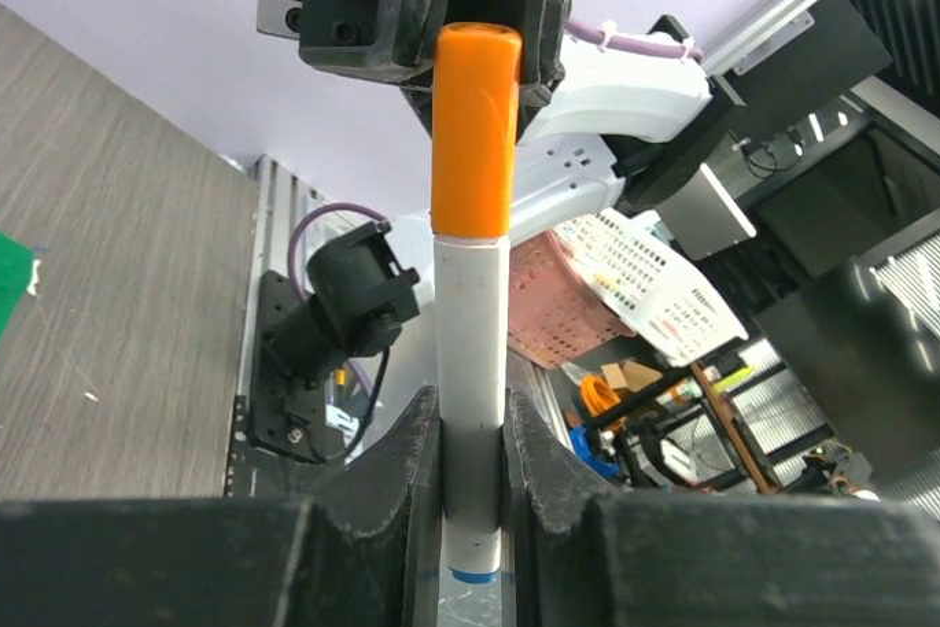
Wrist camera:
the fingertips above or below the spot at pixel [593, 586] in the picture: Above.
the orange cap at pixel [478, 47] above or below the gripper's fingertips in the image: Above.
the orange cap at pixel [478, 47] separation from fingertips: 8.8 centimetres.
